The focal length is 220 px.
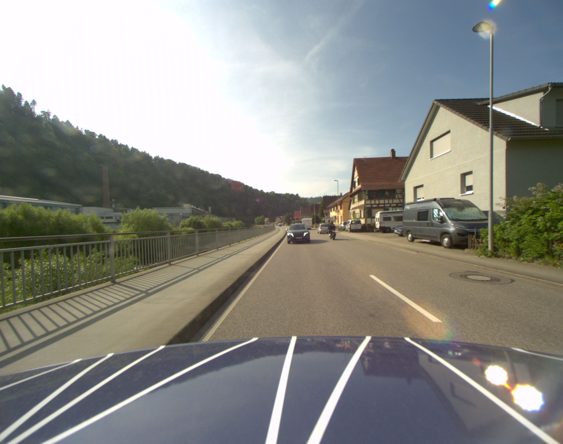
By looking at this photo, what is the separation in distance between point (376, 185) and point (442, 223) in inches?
799

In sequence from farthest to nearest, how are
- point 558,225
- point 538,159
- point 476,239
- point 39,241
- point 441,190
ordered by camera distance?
1. point 39,241
2. point 441,190
3. point 538,159
4. point 476,239
5. point 558,225

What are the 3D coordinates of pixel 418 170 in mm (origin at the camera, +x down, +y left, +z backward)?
(-3989, -10586, -16339)

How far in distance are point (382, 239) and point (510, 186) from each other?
29.0ft

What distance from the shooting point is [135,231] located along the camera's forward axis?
167 feet

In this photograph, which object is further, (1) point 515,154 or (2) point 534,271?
(1) point 515,154

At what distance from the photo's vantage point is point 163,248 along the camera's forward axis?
25.4 feet

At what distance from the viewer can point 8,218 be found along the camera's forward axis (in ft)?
93.4

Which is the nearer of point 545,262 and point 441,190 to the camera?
point 545,262

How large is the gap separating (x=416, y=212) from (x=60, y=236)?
138ft

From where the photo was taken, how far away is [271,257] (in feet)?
37.0

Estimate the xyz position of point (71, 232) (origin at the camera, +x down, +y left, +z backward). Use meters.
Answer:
(1.47, 28.74, -32.15)

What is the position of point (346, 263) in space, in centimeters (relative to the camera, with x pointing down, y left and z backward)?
(171, -271, -879)

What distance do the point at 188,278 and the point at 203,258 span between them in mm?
3856

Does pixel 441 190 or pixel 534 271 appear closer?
pixel 534 271

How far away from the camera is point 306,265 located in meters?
8.74

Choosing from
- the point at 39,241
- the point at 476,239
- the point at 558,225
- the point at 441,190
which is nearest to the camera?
the point at 558,225

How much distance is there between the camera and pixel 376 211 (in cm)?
2909

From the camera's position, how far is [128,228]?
4918 cm

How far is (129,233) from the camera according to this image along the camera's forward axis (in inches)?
1933

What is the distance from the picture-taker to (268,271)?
315 inches

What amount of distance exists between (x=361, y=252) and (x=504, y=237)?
5939 millimetres

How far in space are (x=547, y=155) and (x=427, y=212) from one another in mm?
5400
